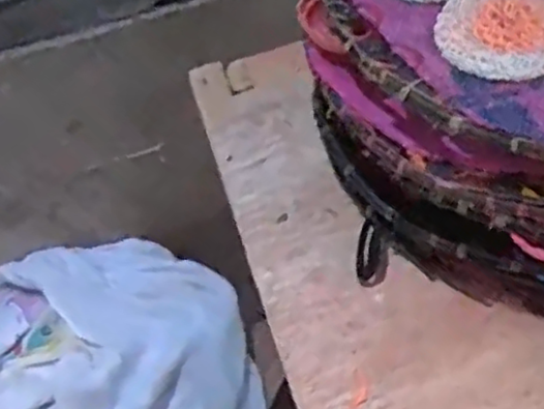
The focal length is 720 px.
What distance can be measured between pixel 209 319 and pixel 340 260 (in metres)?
0.71

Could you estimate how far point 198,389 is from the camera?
1.17 m

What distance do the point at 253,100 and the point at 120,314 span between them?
65.2 centimetres

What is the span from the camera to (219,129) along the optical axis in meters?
0.59

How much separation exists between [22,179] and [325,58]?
0.79m

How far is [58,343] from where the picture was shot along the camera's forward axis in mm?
1178

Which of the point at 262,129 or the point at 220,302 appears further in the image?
the point at 220,302

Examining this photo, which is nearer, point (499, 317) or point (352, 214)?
point (499, 317)

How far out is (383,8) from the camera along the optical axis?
1.414 ft

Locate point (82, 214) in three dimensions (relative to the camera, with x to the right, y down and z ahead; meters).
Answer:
(-0.296, 0.016, 1.222)

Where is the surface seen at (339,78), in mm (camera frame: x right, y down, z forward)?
(42, -77, 440)

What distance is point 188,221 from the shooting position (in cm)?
129.5

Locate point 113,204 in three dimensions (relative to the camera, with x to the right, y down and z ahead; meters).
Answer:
(-0.249, 0.000, 1.226)

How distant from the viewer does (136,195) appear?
4.020ft

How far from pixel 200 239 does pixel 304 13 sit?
885 mm

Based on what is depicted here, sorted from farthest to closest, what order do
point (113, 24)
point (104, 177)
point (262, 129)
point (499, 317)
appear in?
point (104, 177), point (113, 24), point (262, 129), point (499, 317)

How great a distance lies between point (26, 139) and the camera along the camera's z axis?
107.8cm

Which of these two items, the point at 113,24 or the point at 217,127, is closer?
the point at 217,127

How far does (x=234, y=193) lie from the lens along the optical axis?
552 mm

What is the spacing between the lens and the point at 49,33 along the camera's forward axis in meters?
0.92

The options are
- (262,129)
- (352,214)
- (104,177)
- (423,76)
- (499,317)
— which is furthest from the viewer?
(104,177)

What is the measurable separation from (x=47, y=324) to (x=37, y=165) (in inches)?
9.79

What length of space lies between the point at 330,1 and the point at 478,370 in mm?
247
